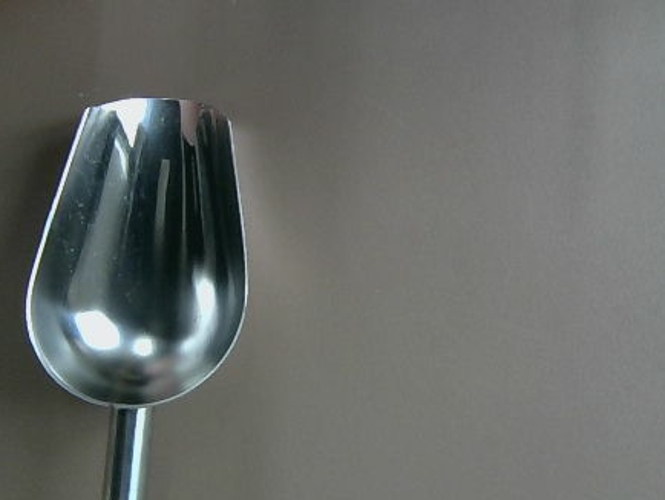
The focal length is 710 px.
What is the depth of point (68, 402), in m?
0.360
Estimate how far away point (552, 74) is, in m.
0.359
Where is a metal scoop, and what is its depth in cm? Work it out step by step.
Location: (137, 298)
Endpoints: (28, 321), (207, 375)
Apparent size = √((207 − 28)² + (375 − 321)²) = 187 px
Physical size ≈ 8.4 cm
Distance from the camera = focal length × physical size ÷ apparent size = 710 × 8.4 ÷ 187 = 31.9 cm
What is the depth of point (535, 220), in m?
0.360
